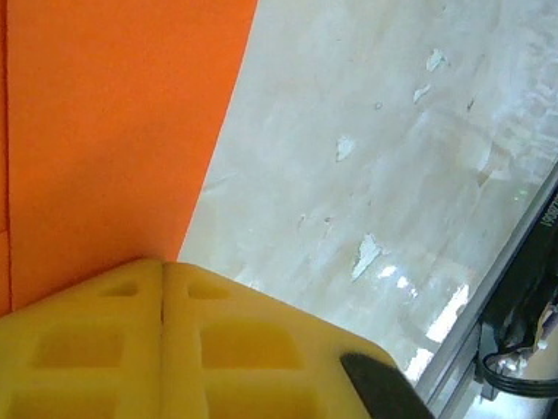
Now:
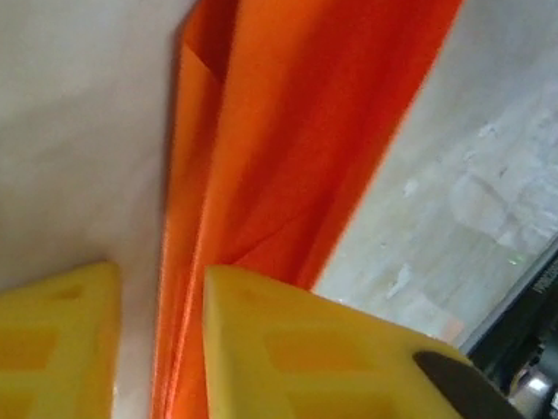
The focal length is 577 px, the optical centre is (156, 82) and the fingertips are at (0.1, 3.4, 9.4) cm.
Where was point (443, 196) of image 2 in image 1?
[397, 147]
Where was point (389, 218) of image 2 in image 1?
[323, 189]
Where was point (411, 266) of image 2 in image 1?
[376, 236]
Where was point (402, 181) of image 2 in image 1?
[330, 142]
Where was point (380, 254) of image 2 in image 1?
[327, 231]
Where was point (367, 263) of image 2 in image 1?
[312, 245]
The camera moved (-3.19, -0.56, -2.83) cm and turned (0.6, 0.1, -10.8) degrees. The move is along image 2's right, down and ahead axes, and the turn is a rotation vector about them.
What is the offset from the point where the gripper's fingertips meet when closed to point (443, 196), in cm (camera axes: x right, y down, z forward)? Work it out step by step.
In image 1: (397, 147)
Lens distortion: small
Without the rotation = (397, 147) rotated by (-0.6, -0.1, 10.8) degrees = (379, 197)
Disparity in x = 379 − 443 = -64 px
Pixels from centre = 379 − 156 = 223 px
Depth = (focal length × move right − pixels from centre × move ahead) ÷ disparity = (577 × (-3.19) − 223 × (-2.83)) ÷ (-64) = (-1840.63 − (-631.09)) ÷ (-64) = -1209.54 ÷ (-64) = 18.9 cm
Right of the camera = (x − centre x) × depth ÷ focal length = (443 − 156) × 18.9 ÷ 577 = 9.4 cm
Down from the camera = (y − centre y) × depth ÷ focal length = (196 − 82) × 18.9 ÷ 577 = 3.7 cm
From the fingertips = (right, down, depth) − fingertips = (9.4, 3.7, 18.9) − (0.1, 3.4, 9.4) = (9.3, 0.3, 9.5) cm
Would closing now pinch that exact spot? no
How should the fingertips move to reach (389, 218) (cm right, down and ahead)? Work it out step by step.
In image 1: (323, 189)
Lens distortion: small
Without the rotation = (323, 189) rotated by (-0.6, -0.1, 10.8) degrees = (299, 225)
Disparity in x = 299 − 389 = -90 px
Pixels from centre = 299 − 156 = 143 px
Depth = (focal length × move right − pixels from centre × move ahead) ÷ disparity = (577 × (-3.19) − 143 × (-2.83)) ÷ (-90) = (-1840.63 − (-404.69)) ÷ (-90) = -1435.94 ÷ (-90) = 16.0 cm
Right of the camera = (x − centre x) × depth ÷ focal length = (389 − 156) × 16.0 ÷ 577 = 6.5 cm
Down from the camera = (y − centre y) × depth ÷ focal length = (218 − 82) × 16.0 ÷ 577 = 3.8 cm
From the fingertips = (right, down, depth) − fingertips = (6.5, 3.8, 16.0) − (0.1, 3.4, 9.4) = (6.4, 0.4, 6.6) cm
Would closing now pinch that exact spot? no
